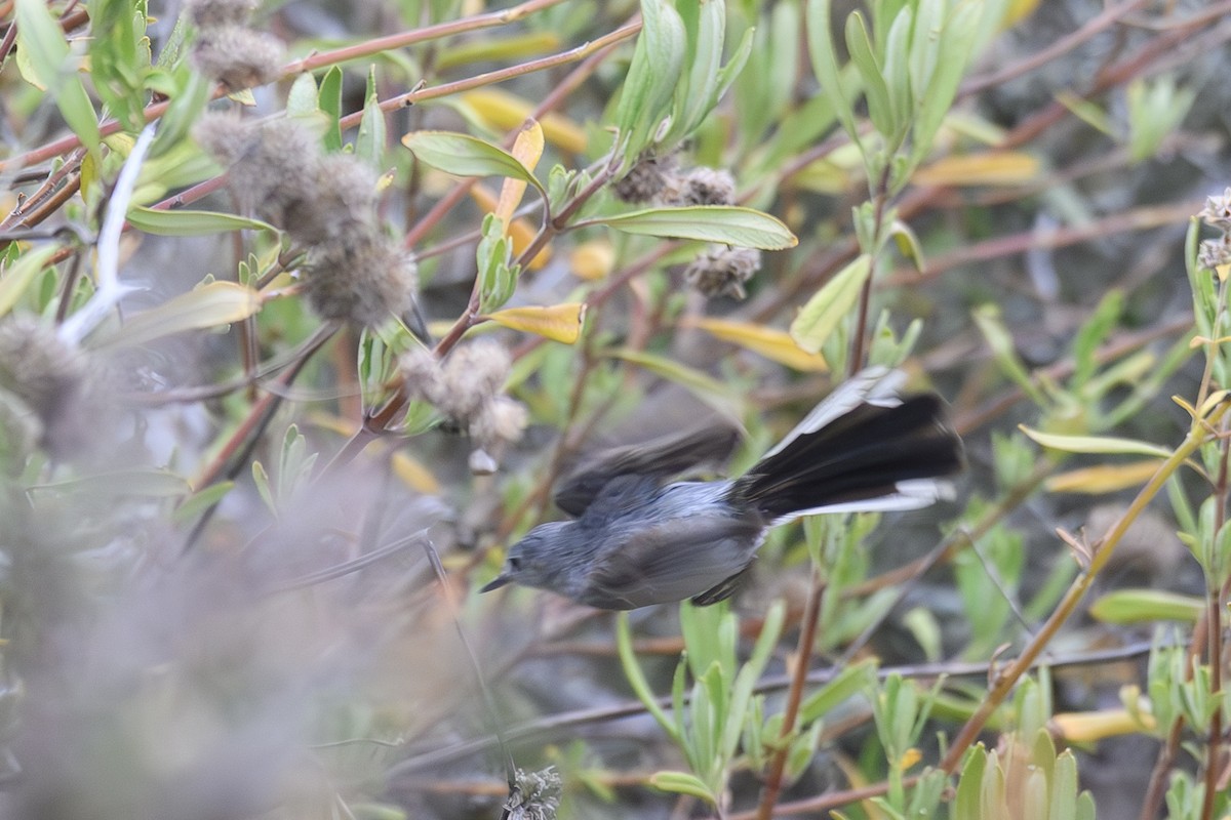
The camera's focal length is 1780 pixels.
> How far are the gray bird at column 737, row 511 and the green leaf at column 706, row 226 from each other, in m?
Somewhere around 0.076 m.
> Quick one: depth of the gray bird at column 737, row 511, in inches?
It's roughly 16.4 in from the lens.
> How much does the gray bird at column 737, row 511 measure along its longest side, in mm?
I'd put the gray bird at column 737, row 511 at 112 mm.
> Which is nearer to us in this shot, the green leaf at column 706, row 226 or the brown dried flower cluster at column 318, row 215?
That's the brown dried flower cluster.
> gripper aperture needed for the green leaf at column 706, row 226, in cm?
Around 0.7 cm, I'd say.
